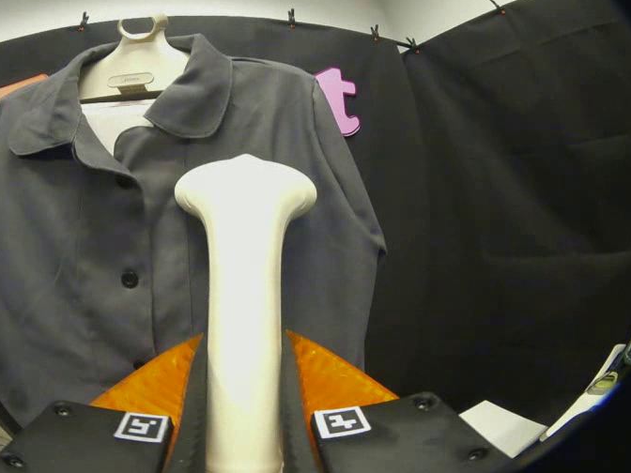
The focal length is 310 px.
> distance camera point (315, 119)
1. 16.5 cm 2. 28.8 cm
2.
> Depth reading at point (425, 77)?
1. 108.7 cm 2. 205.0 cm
1.
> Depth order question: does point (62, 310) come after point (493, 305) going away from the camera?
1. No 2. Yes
1.
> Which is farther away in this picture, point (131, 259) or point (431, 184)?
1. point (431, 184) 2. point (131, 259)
1.
